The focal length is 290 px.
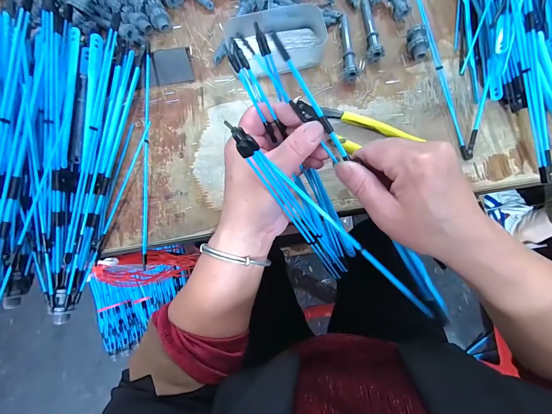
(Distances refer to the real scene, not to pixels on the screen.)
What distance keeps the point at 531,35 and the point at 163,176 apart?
1.447 ft

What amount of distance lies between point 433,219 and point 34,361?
153.9 centimetres

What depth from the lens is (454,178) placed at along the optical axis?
0.618 ft

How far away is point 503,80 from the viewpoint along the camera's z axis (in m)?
0.34

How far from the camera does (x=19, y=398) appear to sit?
1126mm

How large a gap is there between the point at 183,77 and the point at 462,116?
351mm

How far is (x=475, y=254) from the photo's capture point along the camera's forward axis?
0.19m

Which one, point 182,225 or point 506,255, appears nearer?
point 506,255

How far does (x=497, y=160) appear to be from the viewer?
13.36 inches

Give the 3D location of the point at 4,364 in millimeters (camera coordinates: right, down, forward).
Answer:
(-1022, 594, 1091)

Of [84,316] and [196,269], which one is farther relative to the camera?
[84,316]

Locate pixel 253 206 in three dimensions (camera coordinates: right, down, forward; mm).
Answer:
(-17, -1, 220)

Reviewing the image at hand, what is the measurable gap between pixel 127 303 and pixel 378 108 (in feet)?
3.34

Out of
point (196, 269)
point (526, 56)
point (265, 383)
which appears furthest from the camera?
point (526, 56)

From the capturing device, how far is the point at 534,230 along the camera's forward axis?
811mm

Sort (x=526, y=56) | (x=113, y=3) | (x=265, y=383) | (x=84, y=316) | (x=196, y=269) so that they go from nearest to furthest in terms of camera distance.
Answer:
(x=265, y=383) → (x=196, y=269) → (x=526, y=56) → (x=113, y=3) → (x=84, y=316)

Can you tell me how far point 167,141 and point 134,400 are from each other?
0.27m

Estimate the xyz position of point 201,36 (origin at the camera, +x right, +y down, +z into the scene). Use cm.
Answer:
(-10.0, -22.7, 38.5)

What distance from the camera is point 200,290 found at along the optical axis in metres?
0.25

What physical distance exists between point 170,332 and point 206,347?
0.03 metres

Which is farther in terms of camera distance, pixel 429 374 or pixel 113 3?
pixel 113 3

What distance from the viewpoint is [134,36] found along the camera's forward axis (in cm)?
37.0

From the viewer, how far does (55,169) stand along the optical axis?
0.29m
